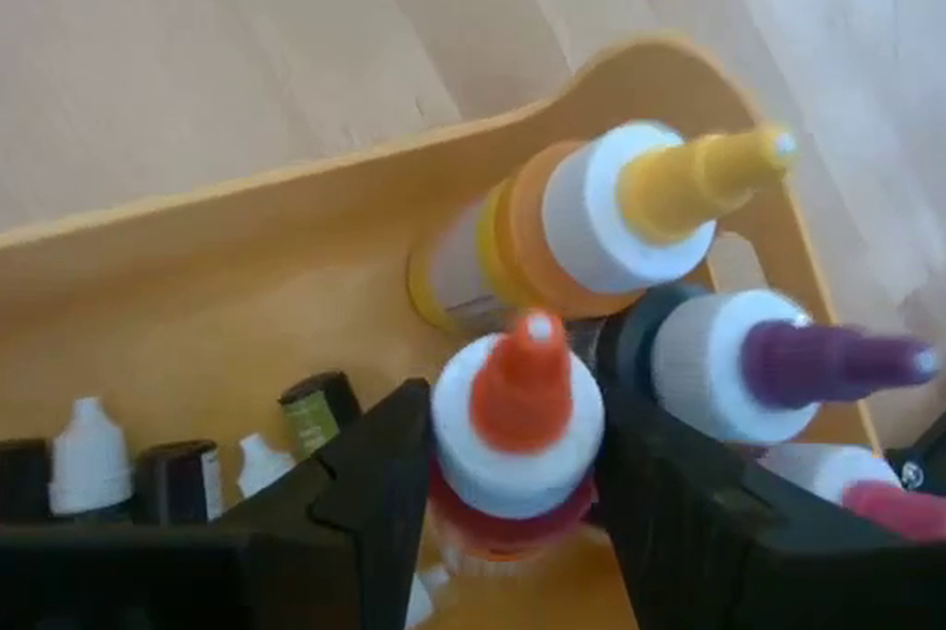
From where this photo was taken, how far away is the yellow-capped bottle seen at (643, 198)?
=> 95 millimetres.
Which is farther out, the purple-capped bottle seen at (791, 363) or the tray?
=> The tray.
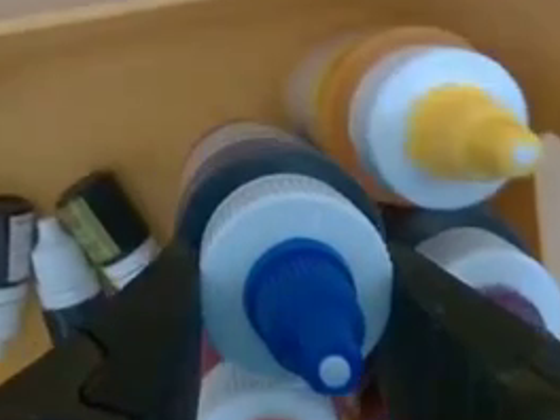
From where this photo was taken, how far away is the blue-capped bottle?
=> 84 millimetres.
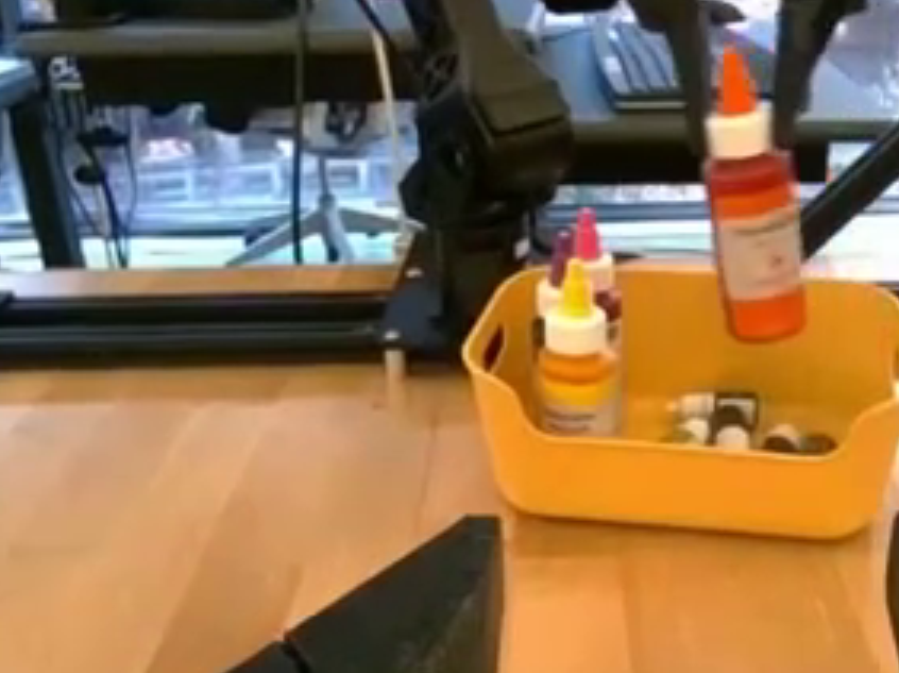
From where this photo was taken, how far away is the orange dropper bottle?
=> 419 millimetres.
